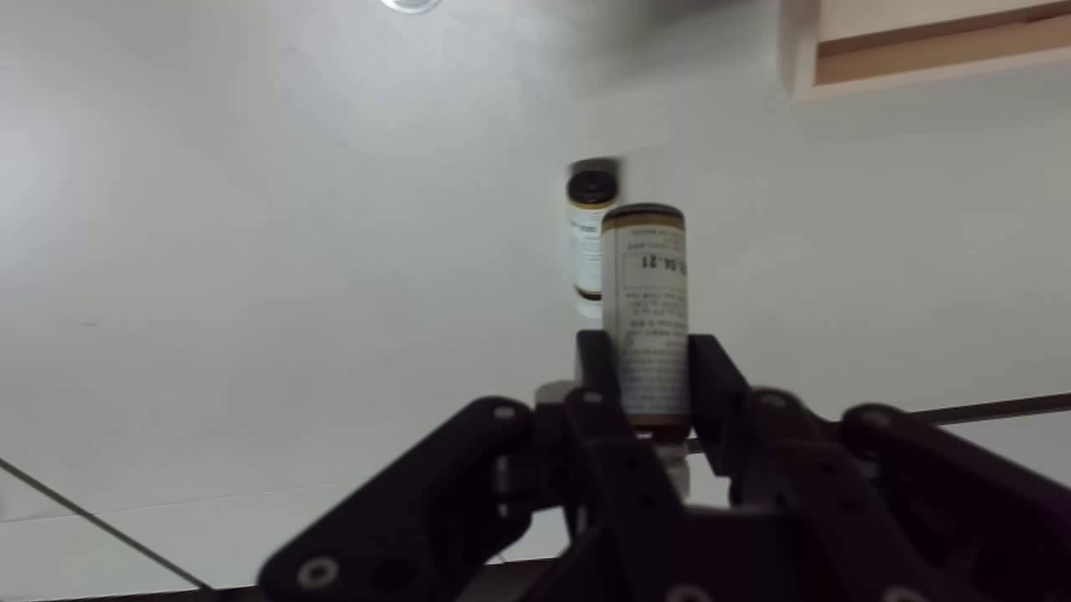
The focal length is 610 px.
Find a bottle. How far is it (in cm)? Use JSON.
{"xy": [643, 301], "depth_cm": 16.2}
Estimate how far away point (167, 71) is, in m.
0.264
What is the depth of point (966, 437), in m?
0.419
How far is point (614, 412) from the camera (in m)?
0.123
